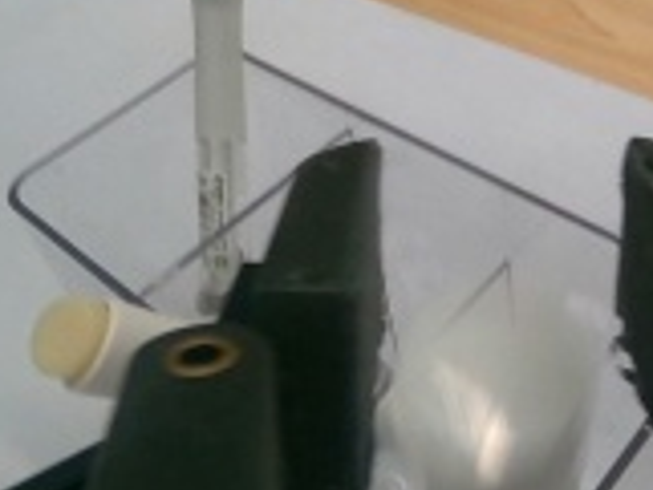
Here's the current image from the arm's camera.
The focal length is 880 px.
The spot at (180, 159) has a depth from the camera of 21.3 centimeters.
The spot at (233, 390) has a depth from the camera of 6.7 centimeters.
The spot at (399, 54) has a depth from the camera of 36.8 centimeters.
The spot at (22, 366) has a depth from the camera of 29.0 centimeters.
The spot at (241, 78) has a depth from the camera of 20.4 centimeters.
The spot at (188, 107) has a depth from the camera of 21.0 centimeters.
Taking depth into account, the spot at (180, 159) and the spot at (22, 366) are 11.3 centimeters apart.
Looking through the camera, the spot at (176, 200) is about 21.6 centimeters away.
